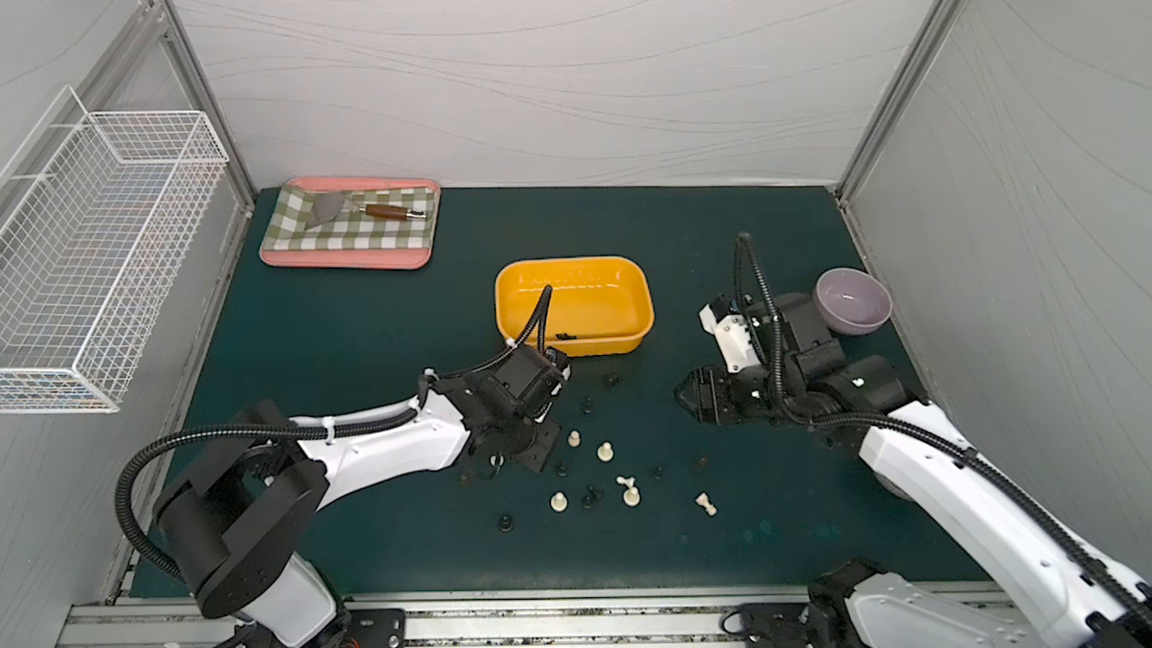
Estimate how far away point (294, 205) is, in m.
1.189
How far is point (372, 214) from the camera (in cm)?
117.9
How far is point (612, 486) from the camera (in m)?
0.878
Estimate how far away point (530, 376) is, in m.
0.686
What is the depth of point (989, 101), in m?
0.909
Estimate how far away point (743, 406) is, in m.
0.693
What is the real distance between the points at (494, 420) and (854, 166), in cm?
93.5
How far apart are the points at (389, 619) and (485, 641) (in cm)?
12.0
